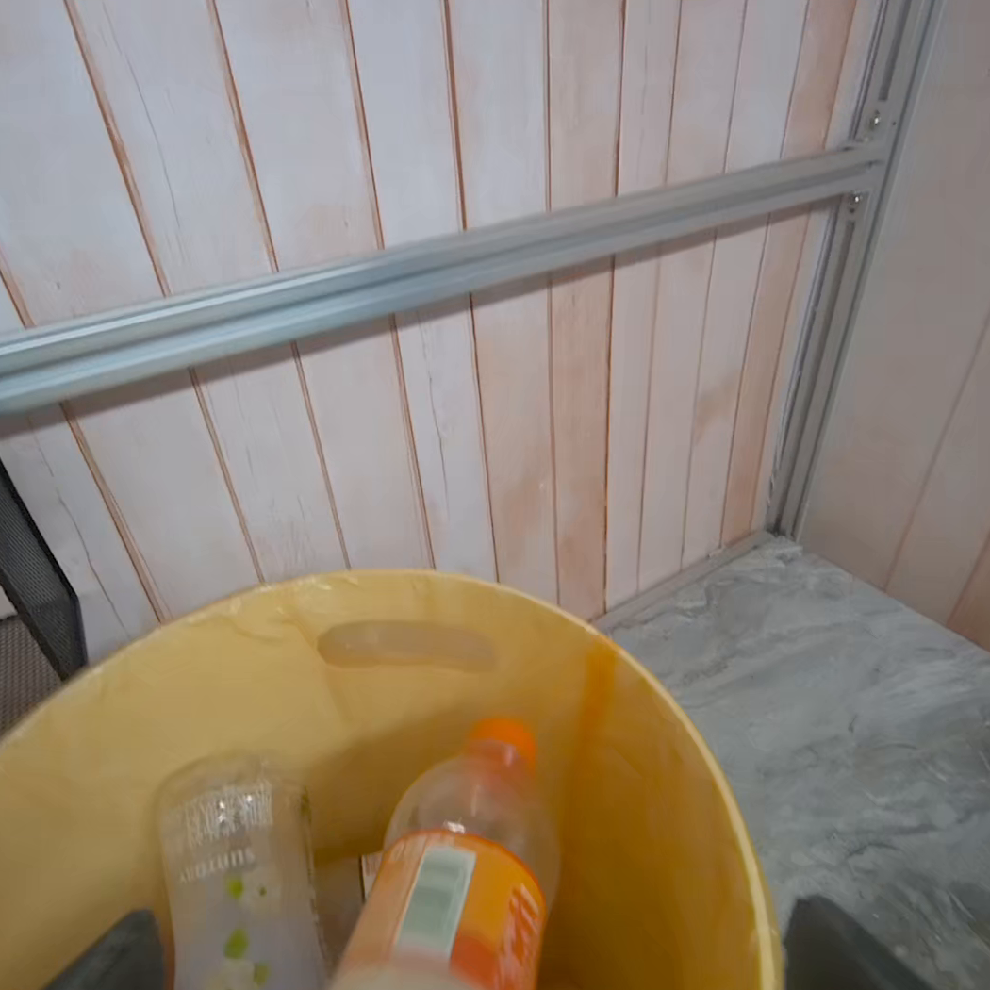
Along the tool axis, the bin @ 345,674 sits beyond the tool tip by 20 cm.
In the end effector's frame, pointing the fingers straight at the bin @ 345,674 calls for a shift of 6 cm left and 9 cm down.
